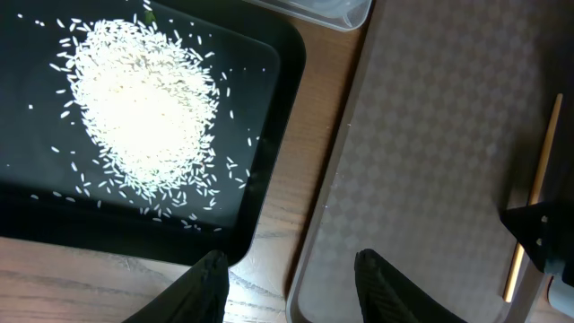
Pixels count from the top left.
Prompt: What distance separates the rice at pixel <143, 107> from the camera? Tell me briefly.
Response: Depth: 220 millimetres.

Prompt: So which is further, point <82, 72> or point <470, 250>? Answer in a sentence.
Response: It would be point <470, 250>.

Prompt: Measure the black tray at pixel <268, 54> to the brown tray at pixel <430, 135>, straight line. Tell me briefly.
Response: Straight line: 172 millimetres.

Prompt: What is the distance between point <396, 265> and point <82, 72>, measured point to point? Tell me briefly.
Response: Around 325 millimetres, point to point.

